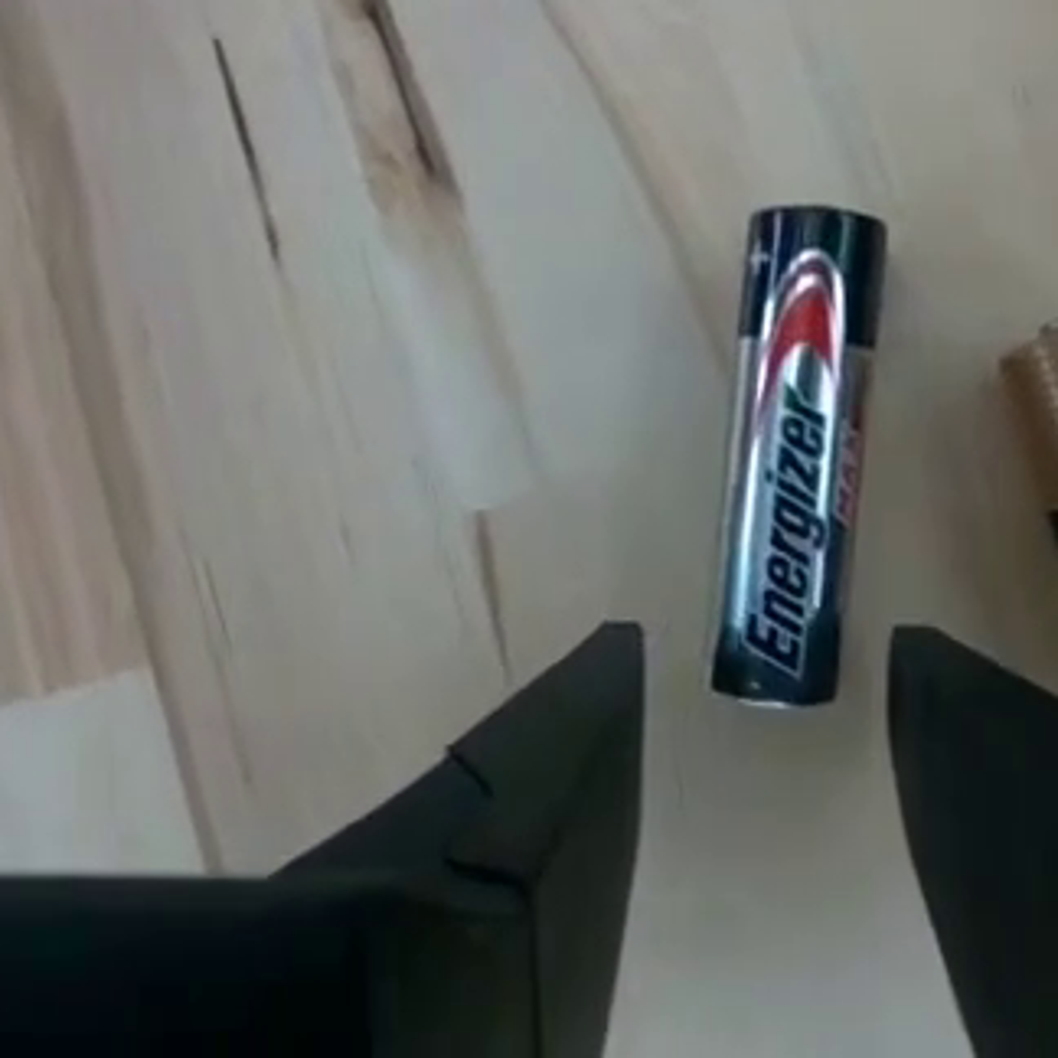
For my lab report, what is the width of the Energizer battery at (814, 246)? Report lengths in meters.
0.013 m
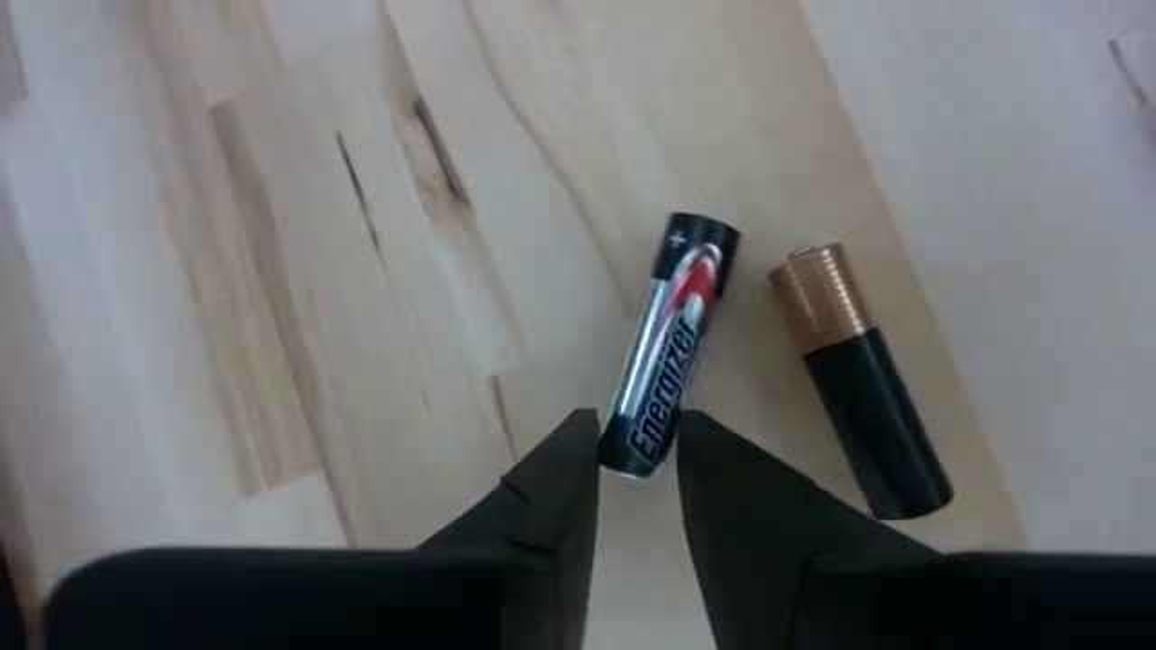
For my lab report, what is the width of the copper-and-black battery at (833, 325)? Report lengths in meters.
0.013 m
